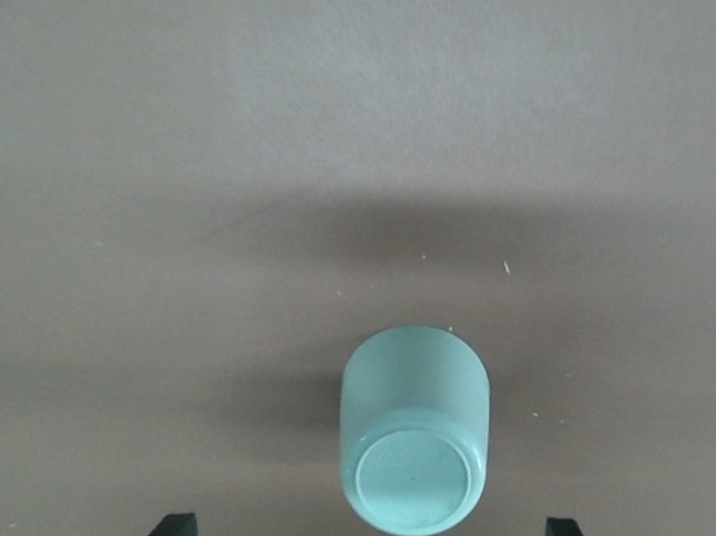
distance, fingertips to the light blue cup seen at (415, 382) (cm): 8.9
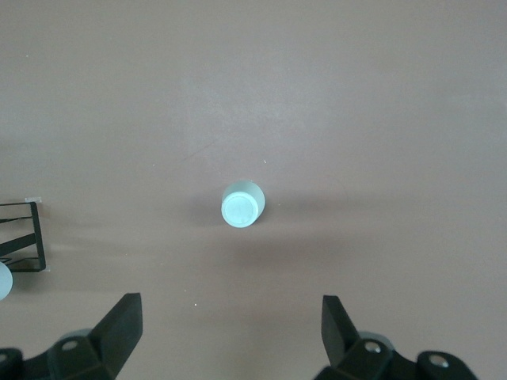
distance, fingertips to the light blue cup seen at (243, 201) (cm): 30.0
